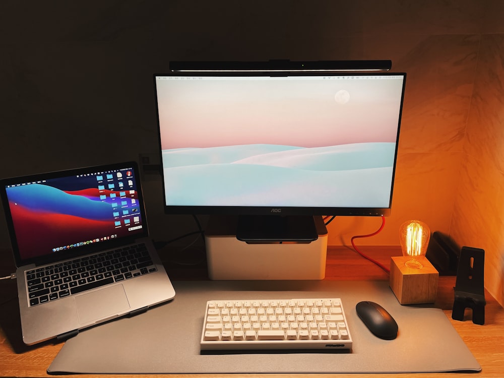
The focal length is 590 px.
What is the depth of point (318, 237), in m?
1.322
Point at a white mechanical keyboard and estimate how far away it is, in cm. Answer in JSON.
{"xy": [275, 325], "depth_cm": 116.0}
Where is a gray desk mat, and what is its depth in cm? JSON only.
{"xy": [183, 335], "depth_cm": 118.9}
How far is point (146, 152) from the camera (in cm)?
148.9
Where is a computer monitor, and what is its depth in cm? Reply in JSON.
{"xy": [279, 142], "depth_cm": 129.8}
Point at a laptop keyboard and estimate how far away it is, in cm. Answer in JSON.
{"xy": [86, 273], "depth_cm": 129.0}
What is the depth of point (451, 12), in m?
1.360
